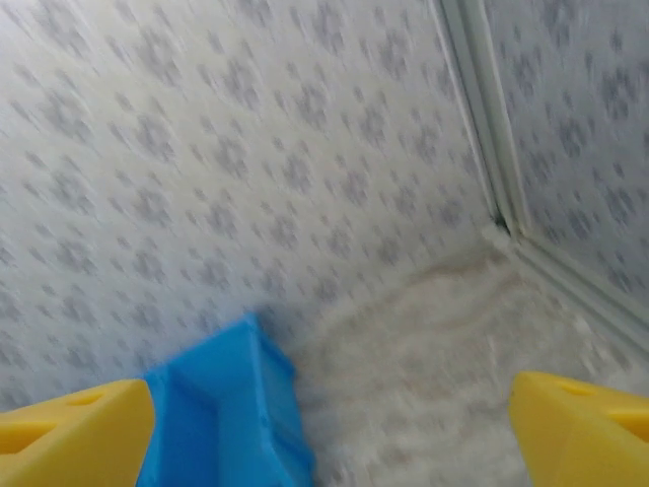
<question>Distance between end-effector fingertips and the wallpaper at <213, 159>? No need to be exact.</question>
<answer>43 cm</answer>
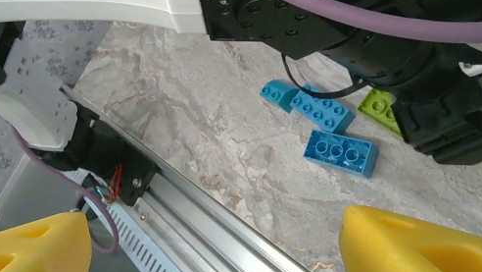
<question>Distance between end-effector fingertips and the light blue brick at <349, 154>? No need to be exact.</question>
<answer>31 cm</answer>
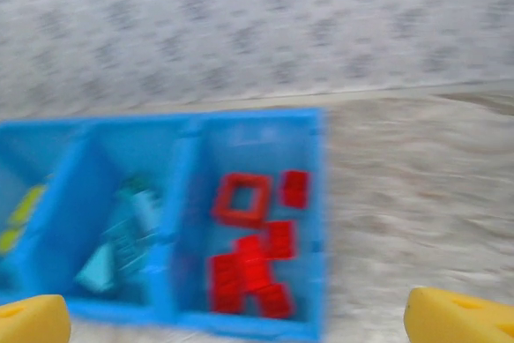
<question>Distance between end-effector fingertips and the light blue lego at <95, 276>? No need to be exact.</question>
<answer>36 cm</answer>
